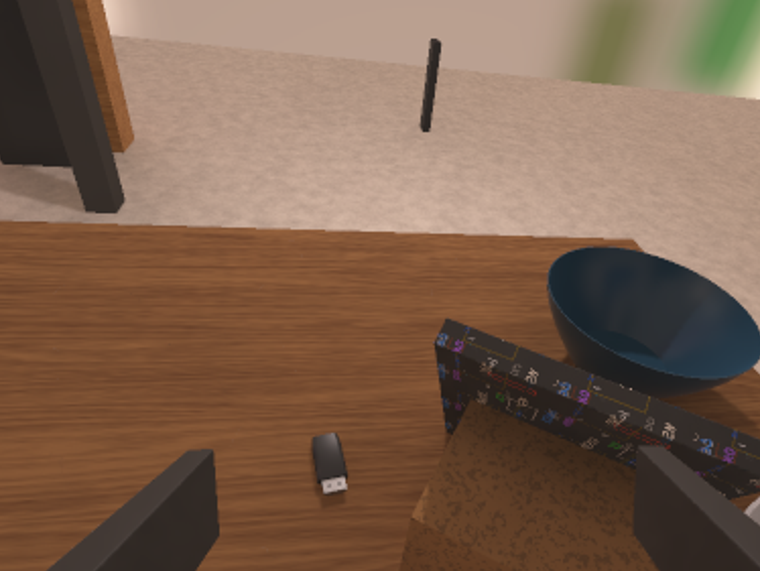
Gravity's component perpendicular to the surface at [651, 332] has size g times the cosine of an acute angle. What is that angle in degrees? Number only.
52
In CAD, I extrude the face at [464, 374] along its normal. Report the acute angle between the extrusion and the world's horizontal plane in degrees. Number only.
27
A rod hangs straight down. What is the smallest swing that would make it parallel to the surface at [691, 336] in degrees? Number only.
34
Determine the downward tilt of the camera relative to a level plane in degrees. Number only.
36
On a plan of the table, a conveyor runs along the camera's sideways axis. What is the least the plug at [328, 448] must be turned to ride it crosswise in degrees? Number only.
17
